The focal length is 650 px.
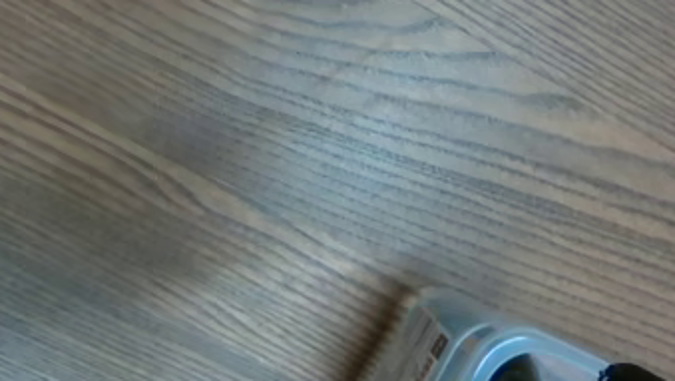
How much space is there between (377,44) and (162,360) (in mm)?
185

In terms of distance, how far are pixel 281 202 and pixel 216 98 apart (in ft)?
0.193

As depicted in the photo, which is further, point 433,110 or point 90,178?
point 433,110

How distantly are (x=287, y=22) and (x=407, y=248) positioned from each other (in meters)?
0.125

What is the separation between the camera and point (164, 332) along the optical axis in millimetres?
311

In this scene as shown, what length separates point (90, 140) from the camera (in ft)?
0.955

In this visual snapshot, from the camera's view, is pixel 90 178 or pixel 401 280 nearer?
pixel 90 178

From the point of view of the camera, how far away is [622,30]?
0.337 m

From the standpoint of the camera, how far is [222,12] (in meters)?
0.295

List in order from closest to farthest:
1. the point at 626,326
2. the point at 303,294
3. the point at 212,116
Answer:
1. the point at 212,116
2. the point at 303,294
3. the point at 626,326

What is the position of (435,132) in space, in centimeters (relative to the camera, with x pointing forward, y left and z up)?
(32.4, -4.7, 2.9)

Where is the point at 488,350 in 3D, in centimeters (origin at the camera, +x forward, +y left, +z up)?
(24.2, -5.4, -5.7)

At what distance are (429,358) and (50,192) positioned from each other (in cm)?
18.4

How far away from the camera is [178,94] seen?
29.6cm

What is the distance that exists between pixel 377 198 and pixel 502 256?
0.073 meters

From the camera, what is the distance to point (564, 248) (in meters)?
0.347

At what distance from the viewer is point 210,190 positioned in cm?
30.6

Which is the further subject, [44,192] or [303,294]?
[303,294]

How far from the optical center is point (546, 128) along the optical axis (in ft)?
1.103

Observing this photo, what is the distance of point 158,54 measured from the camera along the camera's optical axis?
0.958 ft

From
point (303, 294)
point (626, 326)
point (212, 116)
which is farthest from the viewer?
point (626, 326)

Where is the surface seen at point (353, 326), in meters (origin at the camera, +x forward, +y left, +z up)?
(0.330, -0.007, -0.067)

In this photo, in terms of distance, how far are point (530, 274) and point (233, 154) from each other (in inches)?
6.50
